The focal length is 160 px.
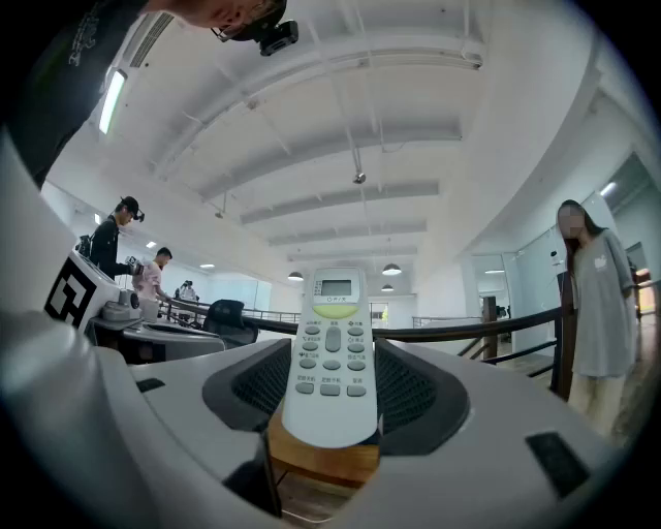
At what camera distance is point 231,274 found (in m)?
6.270

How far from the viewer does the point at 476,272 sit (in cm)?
286.6

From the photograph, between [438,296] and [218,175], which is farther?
[438,296]

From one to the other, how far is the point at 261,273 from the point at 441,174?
20.798 feet

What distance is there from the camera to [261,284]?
20.772ft

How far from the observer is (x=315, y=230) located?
5.185 meters

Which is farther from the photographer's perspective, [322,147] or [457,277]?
[457,277]

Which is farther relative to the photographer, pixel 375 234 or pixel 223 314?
pixel 375 234

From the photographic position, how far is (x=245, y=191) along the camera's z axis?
3.432 m

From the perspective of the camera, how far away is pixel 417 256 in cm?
551.6

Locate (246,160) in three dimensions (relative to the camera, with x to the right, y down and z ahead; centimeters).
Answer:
(-166.5, -203.6, 254.4)

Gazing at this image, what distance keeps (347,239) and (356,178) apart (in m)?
3.252

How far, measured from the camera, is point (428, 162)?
2.456 metres

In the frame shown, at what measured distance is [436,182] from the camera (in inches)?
114.08

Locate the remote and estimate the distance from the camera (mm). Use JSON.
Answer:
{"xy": [331, 356], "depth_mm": 97}

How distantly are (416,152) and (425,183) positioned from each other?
3.001 feet

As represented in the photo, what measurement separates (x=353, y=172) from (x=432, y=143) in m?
1.571

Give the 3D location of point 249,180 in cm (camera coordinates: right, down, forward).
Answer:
(-167.4, -172.1, 279.4)
